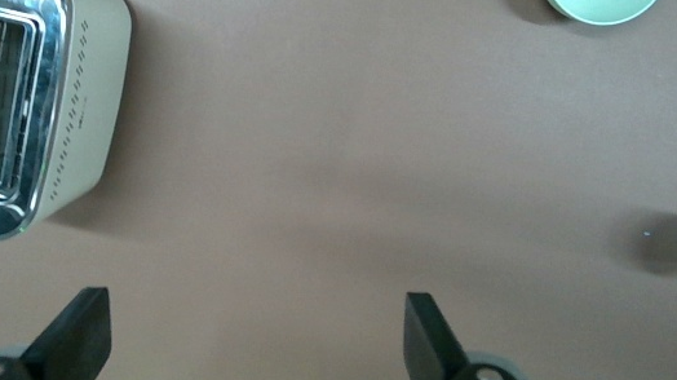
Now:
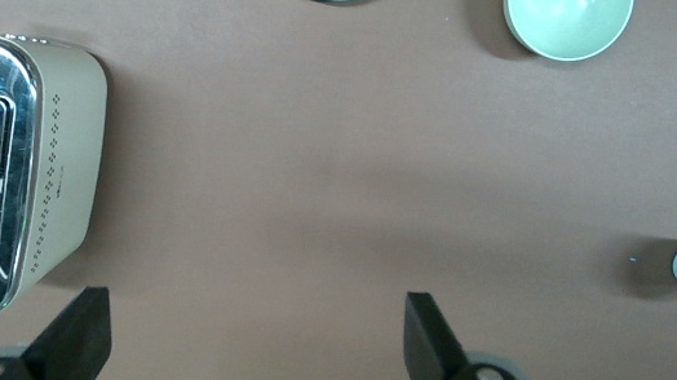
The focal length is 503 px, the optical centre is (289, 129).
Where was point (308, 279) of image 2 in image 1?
[320, 233]
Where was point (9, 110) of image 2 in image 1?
[38, 31]
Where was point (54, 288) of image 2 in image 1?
[67, 227]
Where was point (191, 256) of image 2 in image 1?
[206, 203]
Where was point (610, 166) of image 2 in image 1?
[632, 137]
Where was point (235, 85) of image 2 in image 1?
[260, 33]
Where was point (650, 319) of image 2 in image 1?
[660, 295]
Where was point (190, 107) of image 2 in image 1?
[213, 53]
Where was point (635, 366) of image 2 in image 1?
[641, 340]
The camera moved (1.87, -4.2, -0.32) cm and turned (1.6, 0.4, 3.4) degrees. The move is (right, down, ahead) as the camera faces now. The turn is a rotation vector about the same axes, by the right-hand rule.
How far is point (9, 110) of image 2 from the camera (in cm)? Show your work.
In image 1: (38, 31)
Lens distortion: small
Without the rotation = (38, 31) rotated by (-1.6, -0.4, -3.4) degrees = (30, 60)
Disparity in y = 60 - 110 = -50 px
Pixels from centre = 60 - 129 = -69 px
Depth = (focal length × move down - pixels from centre × move ahead) / disparity = (503 × (-4.2) - (-69) × (-0.32)) / (-50) = (-2112.6 - 22.08) / (-50) = -2134.68 / (-50) = 42.7 cm
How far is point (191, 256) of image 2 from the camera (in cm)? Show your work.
In image 1: (206, 203)
Lens distortion: small
Without the rotation = (206, 203) rotated by (-1.6, -0.4, -3.4) degrees = (207, 222)
Disparity in y = 222 - 256 = -34 px
Pixels from centre = 222 - 129 = 93 px
Depth = (focal length × move down - pixels from centre × move ahead) / disparity = (503 × (-4.2) - 93 × (-0.32)) / (-34) = (-2112.6 - (-29.76)) / (-34) = -2082.84 / (-34) = 61.3 cm
